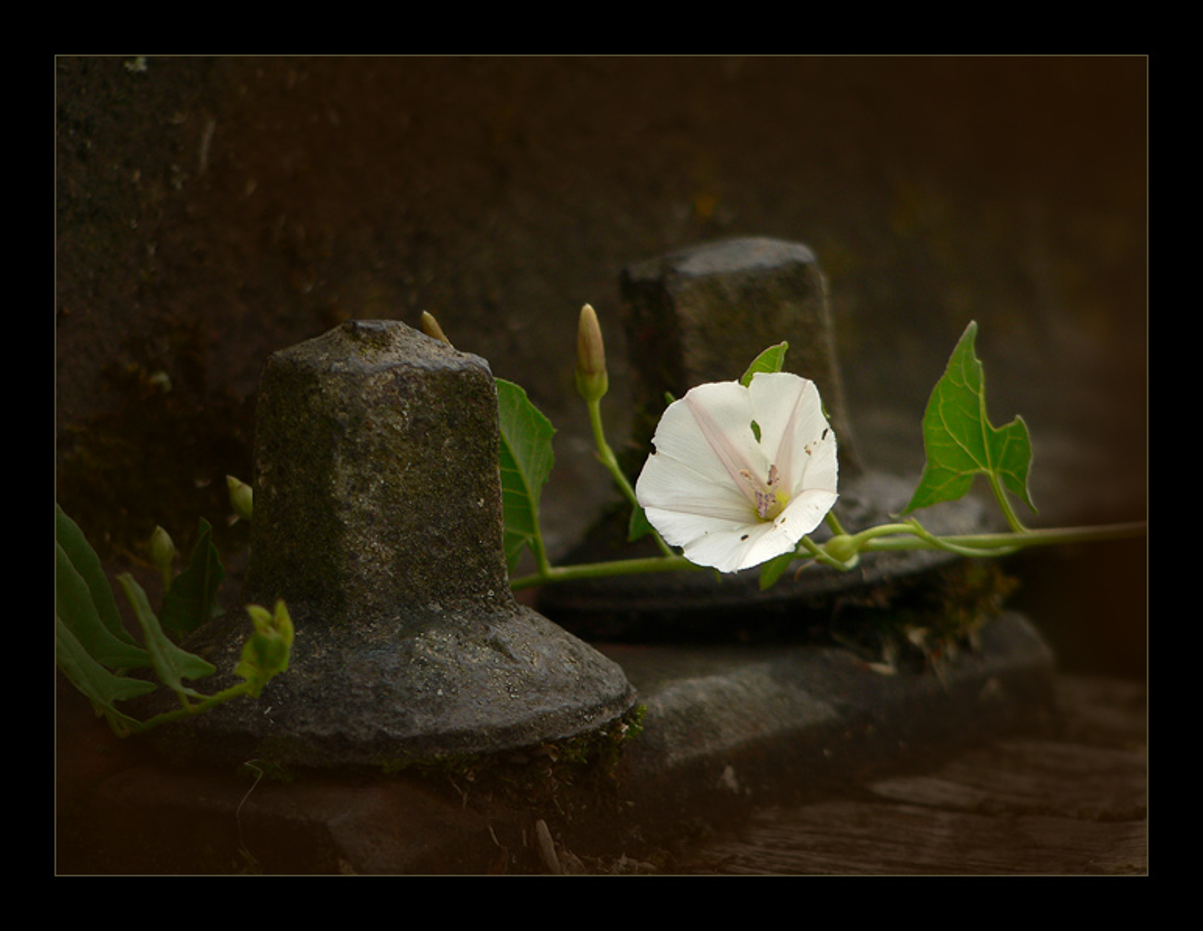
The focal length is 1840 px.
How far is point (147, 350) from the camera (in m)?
0.259
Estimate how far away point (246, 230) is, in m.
0.275
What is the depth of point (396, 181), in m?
0.307
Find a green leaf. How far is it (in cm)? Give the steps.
Location: (968, 437)
Edges: (968, 490), (970, 323)
Apparent size = sqrt((970 - 968)^2 + (490 - 323)^2) = 167 px
Physical size: about 2.0 cm
Depth = focal length * physical size / apparent size = 1840 * 2.0 / 167 = 22.0 cm
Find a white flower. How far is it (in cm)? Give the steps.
Location: (740, 470)
Edges: (664, 538), (818, 400)
Apparent size = sqrt((818 - 664)^2 + (538 - 400)^2) = 207 px
Physical size: about 2.3 cm
Depth = focal length * physical size / apparent size = 1840 * 2.3 / 207 = 20.4 cm
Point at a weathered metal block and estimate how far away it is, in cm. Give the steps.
Location: (393, 569)
Edges: (342, 326), (430, 757)
Apparent size = sqrt((430 - 342)^2 + (757 - 326)^2) = 440 px
Physical size: about 4.8 cm
Depth = focal length * physical size / apparent size = 1840 * 4.8 / 440 = 20.1 cm
